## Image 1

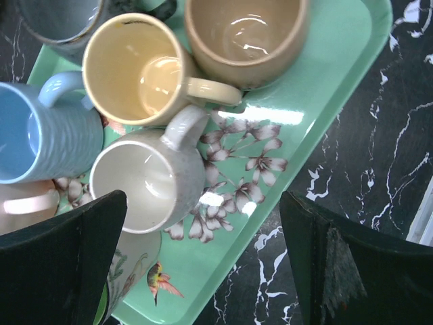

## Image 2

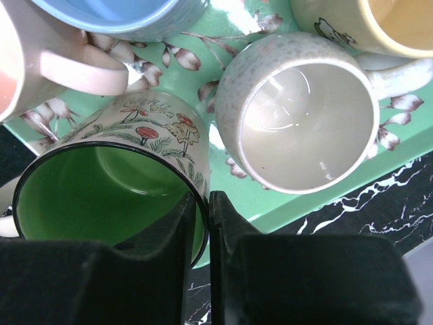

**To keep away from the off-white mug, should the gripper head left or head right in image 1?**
Right.

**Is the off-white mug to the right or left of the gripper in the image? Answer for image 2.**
Right.

